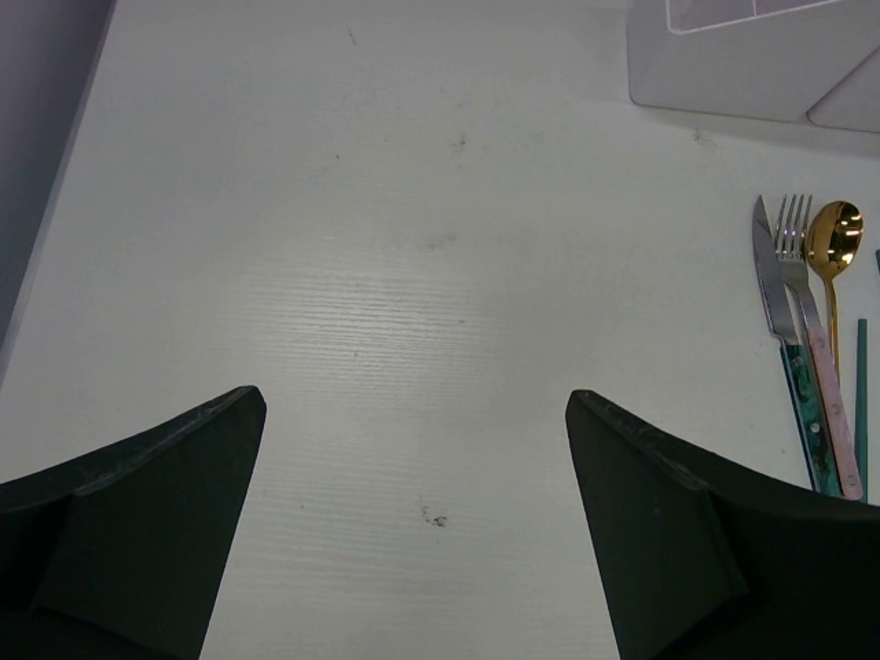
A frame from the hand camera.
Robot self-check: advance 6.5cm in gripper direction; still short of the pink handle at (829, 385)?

Yes.

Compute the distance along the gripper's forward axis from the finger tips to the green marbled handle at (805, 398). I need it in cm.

11.5

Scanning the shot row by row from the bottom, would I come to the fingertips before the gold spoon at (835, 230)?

Yes.

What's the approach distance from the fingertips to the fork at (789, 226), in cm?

23.8

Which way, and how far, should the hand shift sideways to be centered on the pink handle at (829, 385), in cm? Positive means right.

26.9

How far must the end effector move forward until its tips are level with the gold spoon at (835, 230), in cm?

22.0

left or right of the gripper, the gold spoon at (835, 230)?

right

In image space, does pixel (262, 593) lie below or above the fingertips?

Below.

